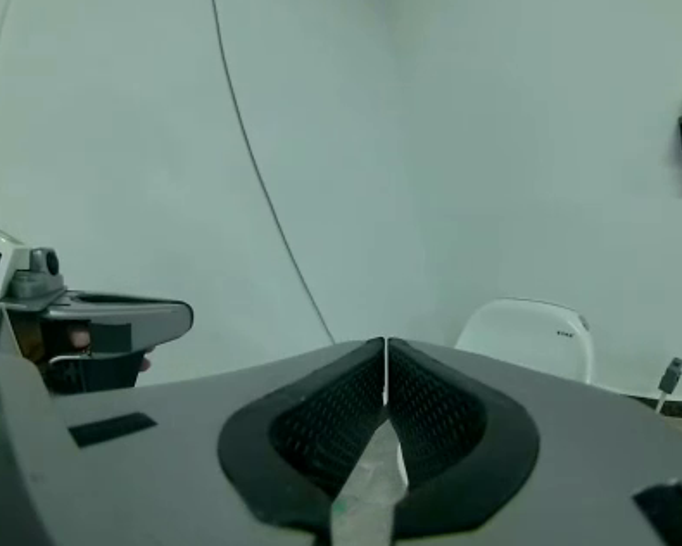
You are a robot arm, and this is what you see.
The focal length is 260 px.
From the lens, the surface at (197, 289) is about 66.8 cm away.
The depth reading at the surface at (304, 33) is 68.6 cm.
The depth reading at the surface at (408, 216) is 109.4 cm.
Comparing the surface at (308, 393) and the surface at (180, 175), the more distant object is the surface at (180, 175).
